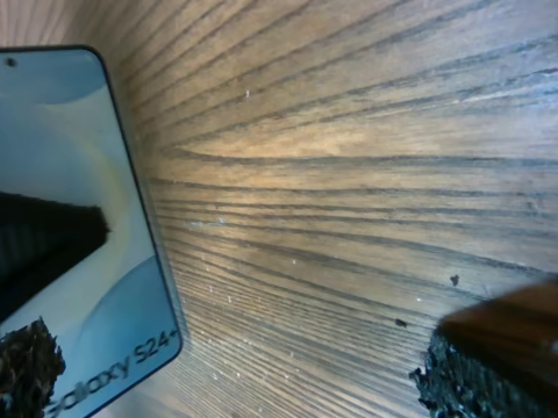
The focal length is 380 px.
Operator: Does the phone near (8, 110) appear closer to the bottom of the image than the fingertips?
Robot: no
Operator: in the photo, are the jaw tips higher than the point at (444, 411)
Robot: yes
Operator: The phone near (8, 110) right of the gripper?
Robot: no
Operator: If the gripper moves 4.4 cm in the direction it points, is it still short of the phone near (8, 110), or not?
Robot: yes
